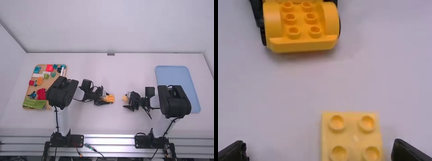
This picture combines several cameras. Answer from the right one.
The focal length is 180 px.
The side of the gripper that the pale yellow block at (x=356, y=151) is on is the right.
